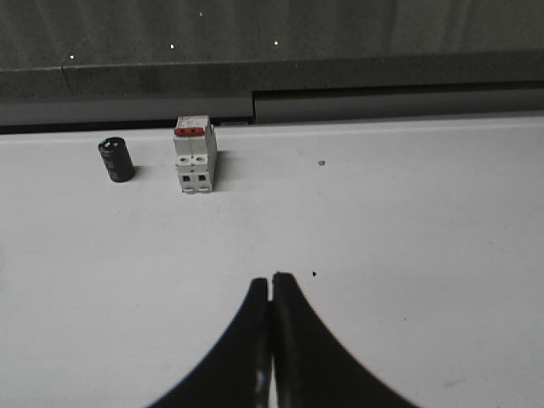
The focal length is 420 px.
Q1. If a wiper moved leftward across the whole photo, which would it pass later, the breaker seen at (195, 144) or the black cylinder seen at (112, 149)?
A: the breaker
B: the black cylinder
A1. B

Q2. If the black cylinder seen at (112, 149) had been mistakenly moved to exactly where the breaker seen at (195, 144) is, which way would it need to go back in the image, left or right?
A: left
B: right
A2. A

